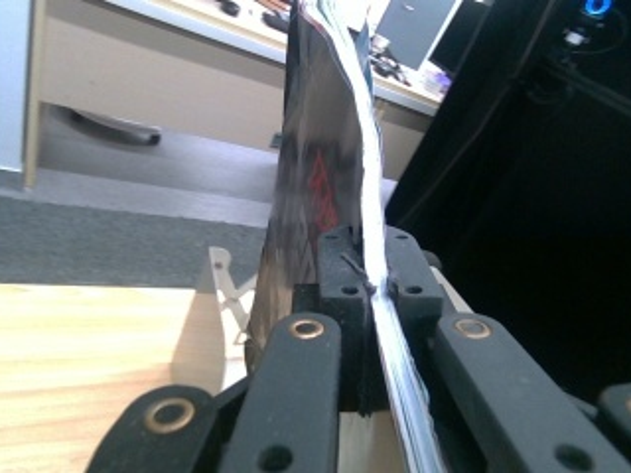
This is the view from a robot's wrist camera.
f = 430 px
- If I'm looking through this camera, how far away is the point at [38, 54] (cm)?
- 124.3 centimeters
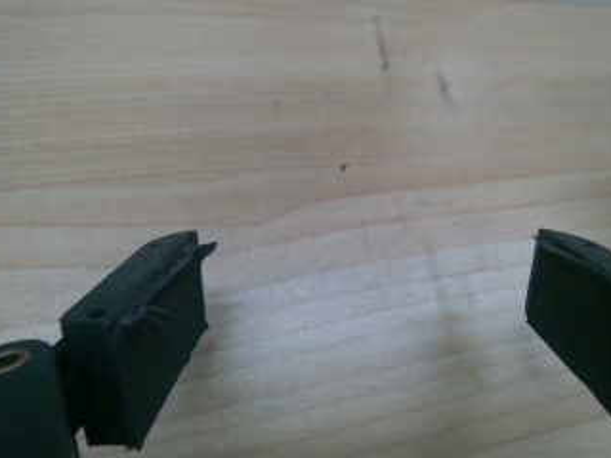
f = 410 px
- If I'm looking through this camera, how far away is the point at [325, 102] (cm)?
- 14.3 centimeters
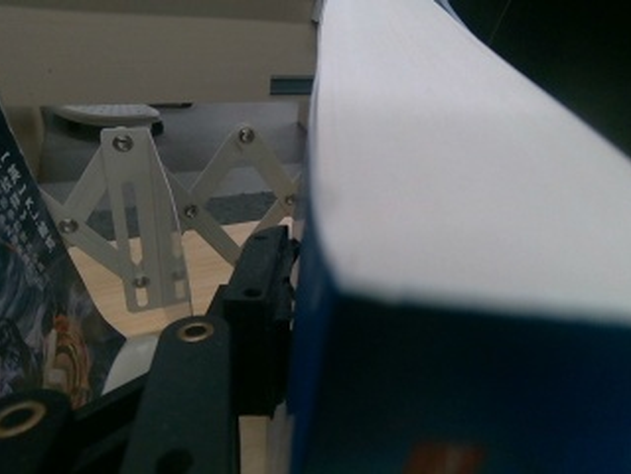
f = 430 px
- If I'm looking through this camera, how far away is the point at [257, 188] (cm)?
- 167.1 centimeters
